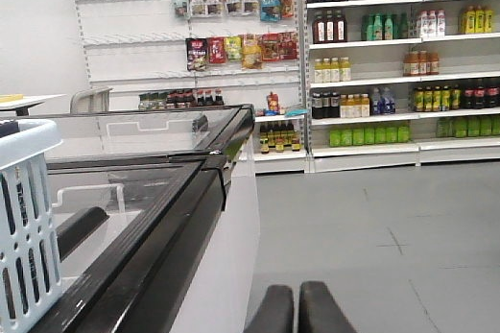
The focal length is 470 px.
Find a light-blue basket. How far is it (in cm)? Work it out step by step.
Location: (23, 231)
Endpoints: (32, 120), (32, 327)
Apparent size = 327 - 120 = 207 px
Physical size: about 16.2 cm
Distance from the camera = focal length * physical size / apparent size = 470 * 16.2 / 207 = 36.8 cm
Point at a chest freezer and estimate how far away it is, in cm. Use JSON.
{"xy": [143, 225], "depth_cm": 57.8}
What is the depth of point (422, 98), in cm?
401.1
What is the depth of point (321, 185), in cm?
365.2
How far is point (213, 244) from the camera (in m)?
0.856
